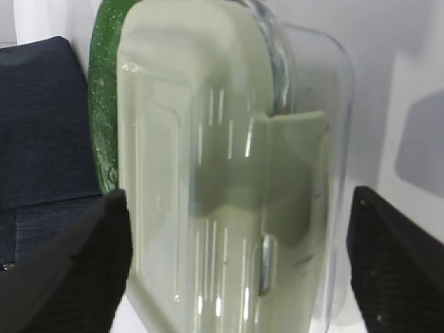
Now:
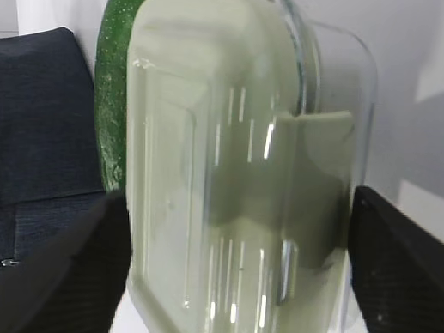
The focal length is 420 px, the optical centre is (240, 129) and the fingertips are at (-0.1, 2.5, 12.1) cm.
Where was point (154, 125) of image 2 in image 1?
[143, 127]
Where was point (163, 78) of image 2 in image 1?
[150, 82]
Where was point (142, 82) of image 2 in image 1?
[131, 86]
